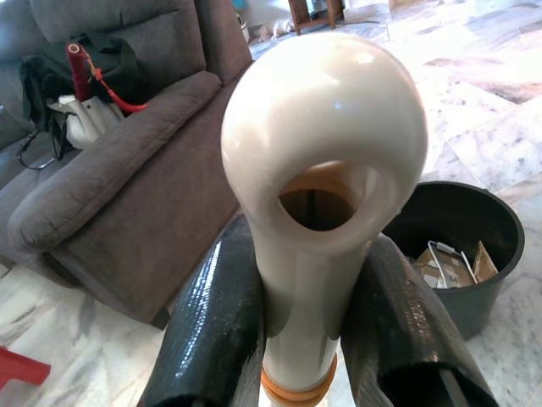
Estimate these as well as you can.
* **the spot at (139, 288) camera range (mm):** 921
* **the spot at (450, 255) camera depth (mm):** 849
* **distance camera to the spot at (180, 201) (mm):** 984
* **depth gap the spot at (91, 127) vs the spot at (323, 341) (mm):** 954
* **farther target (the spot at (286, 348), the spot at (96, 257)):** spot at (96, 257)
